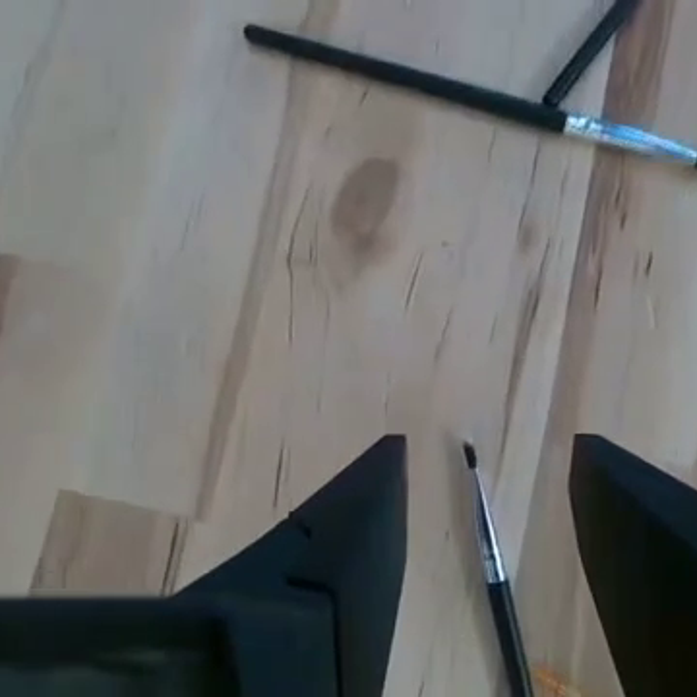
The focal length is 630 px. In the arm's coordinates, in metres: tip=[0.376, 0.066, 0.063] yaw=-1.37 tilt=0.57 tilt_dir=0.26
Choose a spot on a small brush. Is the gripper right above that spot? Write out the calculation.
Small brush: pixel (488, 552)
Where the gripper would land: (485, 464)
Offset right in the picture ≈ 0.000 m
Offset up in the picture ≈ -0.024 m
Picture right, in the arm's axes = (cos(yaw), sin(yaw)) = (cos(-1.37), sin(-1.37)) = (0.199, -0.980)
Picture up, in the arm's axes = (-sin(yaw), cos(yaw)) = (0.980, 0.199)
Move = offset right × picture right + offset up × picture up = 0.000 × (0.199, -0.980) + (-0.024) × (0.980, 0.199) = (-0.024, -0.005) m
Target = tip + move = (0.376, 0.066) + (-0.024, -0.005) = (0.352, 0.061) m
Length of the move = √((-0.024)² + (-0.005)²) = 0.025 m
Lined up (within 0.02 m)? 0.025 ≥ 0.02, so no
